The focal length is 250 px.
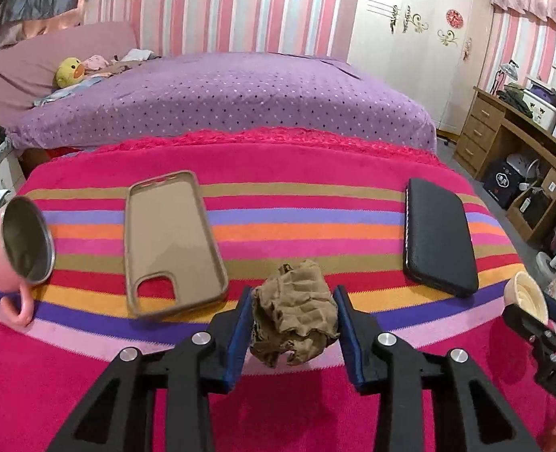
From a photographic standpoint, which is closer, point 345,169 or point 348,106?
point 345,169

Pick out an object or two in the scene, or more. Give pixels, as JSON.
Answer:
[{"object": "cream cup", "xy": [528, 298]}]

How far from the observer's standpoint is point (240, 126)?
2.663 feet

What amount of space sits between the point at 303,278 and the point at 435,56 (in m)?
2.72

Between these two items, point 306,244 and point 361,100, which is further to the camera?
point 361,100

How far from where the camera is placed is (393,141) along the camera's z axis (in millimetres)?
857

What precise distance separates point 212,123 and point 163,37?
2290mm

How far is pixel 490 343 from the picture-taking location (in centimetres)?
13.4

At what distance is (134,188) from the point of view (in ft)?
0.73

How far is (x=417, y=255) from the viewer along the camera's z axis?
0.19 meters

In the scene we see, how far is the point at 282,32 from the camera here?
6.664ft

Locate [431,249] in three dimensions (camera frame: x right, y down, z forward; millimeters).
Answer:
(137, 20, 191)

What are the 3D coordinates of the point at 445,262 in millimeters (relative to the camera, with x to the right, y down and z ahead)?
(149, 32, 182)

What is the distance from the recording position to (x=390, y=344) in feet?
0.22

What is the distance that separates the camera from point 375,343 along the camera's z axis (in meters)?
0.07

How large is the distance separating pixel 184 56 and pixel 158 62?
0.861 ft

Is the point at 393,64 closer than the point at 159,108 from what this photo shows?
No

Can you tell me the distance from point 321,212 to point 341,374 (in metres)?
0.14
